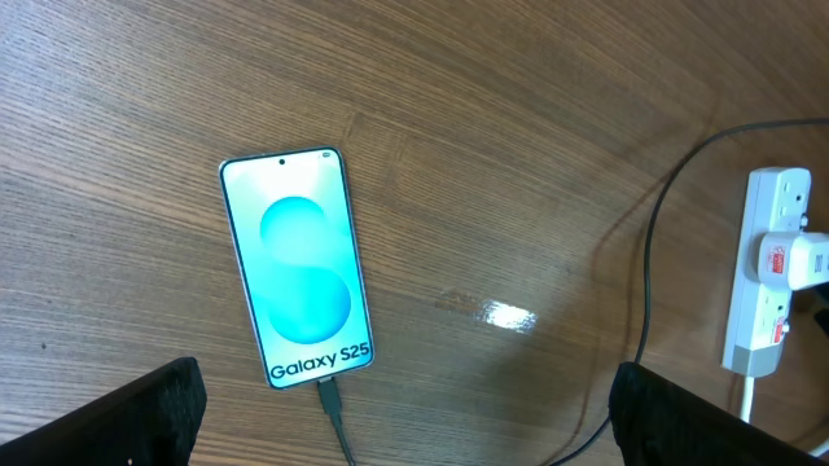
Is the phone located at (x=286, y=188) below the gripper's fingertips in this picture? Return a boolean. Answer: false
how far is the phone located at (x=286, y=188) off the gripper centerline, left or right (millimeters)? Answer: left by 75 mm
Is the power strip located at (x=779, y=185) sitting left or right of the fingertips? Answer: right
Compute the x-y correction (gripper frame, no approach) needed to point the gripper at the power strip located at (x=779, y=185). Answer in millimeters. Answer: right by 332 mm; down by 55 mm
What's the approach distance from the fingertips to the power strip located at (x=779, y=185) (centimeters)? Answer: 29.0 cm
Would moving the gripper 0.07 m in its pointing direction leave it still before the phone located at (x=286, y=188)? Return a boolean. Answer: true
